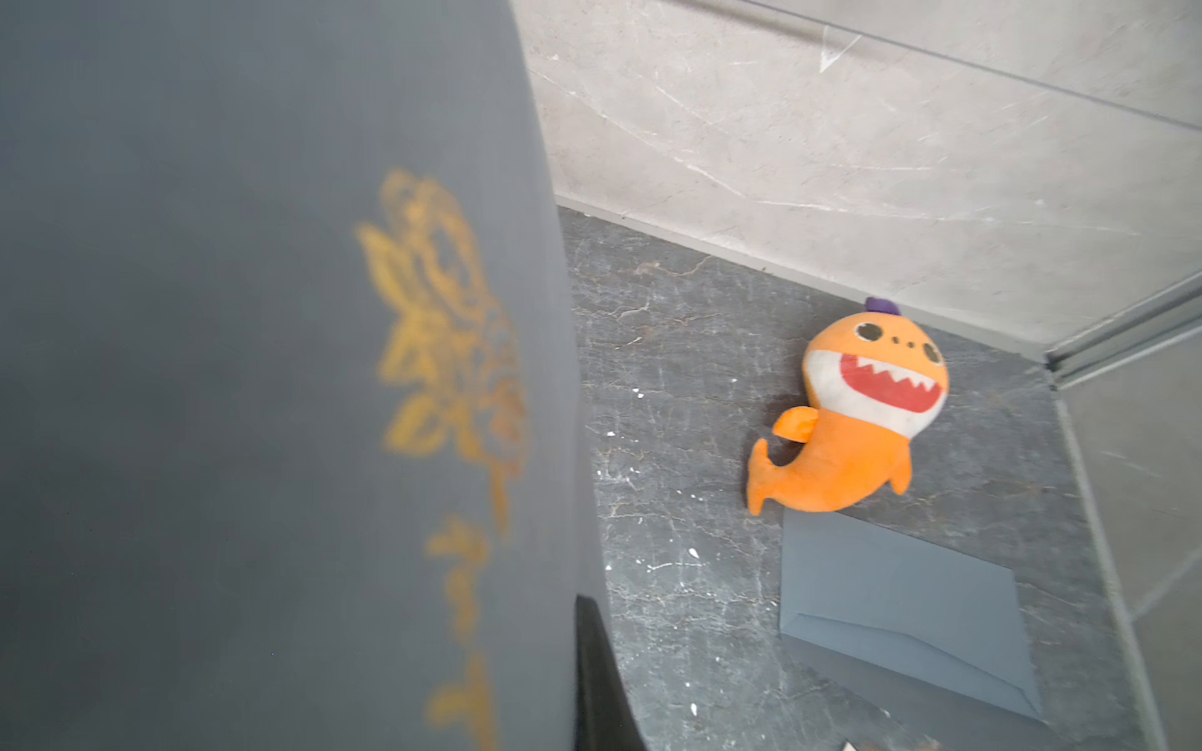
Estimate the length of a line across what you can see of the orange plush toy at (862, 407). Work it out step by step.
Actual span ≈ 19.4 cm
Opposite edges: (806, 511), (910, 321)
Span in the image = √((910 − 806)² + (511 − 321)²) = 217 px
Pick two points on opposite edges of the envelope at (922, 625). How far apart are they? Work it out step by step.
Actual span ≈ 15.3 cm
Opposite edges: (893, 716), (948, 549)
Span in the image = √((948 − 893)² + (716 − 549)²) = 176 px
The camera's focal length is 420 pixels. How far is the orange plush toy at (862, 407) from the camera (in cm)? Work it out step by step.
Distance = focal length × actual span ÷ span in the image = 420 × 19.4 ÷ 217 = 37.5 cm
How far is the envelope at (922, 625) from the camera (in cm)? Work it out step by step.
Distance = focal length × actual span ÷ span in the image = 420 × 15.3 ÷ 176 = 36.5 cm
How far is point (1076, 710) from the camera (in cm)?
35.2
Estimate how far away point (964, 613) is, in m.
0.374
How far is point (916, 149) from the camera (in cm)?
41.0
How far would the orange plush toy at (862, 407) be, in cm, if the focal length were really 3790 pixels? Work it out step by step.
Distance = focal length × actual span ÷ span in the image = 3790 × 19.4 ÷ 217 = 338.8 cm
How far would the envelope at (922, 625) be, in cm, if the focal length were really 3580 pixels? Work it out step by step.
Distance = focal length × actual span ÷ span in the image = 3580 × 15.3 ÷ 176 = 311.2 cm
